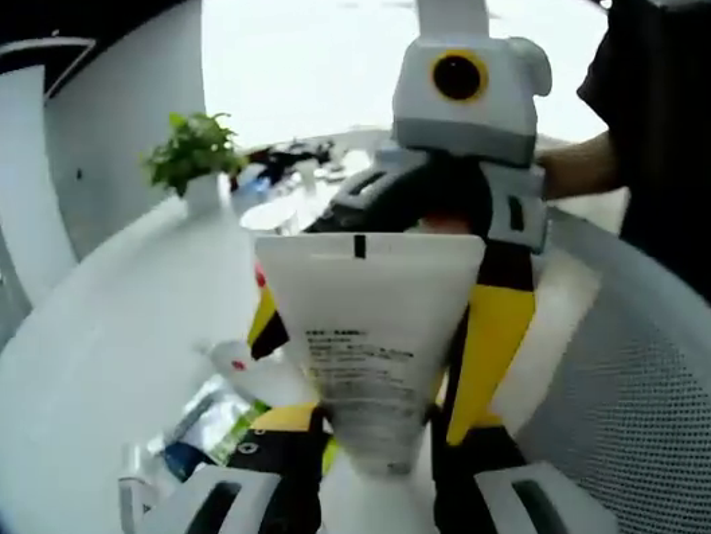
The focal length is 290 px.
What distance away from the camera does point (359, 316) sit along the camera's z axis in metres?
0.075

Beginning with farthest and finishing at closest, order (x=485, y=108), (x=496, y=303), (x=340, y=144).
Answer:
(x=340, y=144) > (x=485, y=108) > (x=496, y=303)

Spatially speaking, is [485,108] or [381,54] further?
[381,54]

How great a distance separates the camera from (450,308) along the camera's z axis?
0.070 meters

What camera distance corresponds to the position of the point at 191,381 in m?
0.262

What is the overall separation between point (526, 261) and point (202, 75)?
253.9 cm

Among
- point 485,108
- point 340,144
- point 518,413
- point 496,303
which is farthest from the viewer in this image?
point 340,144

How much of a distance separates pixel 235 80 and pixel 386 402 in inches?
96.20

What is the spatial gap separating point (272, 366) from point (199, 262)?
0.364 meters

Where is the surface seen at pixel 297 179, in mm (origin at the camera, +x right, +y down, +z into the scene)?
(-212, -321, 999)

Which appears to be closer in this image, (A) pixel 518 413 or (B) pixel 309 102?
(A) pixel 518 413

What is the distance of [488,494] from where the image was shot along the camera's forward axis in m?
0.044

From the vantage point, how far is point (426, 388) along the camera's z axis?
0.287 ft

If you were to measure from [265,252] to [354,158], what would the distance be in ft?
4.797

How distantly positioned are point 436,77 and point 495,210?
7.1cm

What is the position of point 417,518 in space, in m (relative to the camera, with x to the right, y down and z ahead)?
(0.041, 0.173, 0.136)

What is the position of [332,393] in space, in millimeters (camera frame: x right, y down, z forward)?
(-8, 45, 95)

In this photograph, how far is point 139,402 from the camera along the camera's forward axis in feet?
0.756

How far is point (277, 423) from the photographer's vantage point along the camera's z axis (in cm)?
8.6

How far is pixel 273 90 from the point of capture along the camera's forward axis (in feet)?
6.037

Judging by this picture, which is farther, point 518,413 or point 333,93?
point 333,93

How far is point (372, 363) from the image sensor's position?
0.084m

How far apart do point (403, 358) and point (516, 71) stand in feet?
0.437
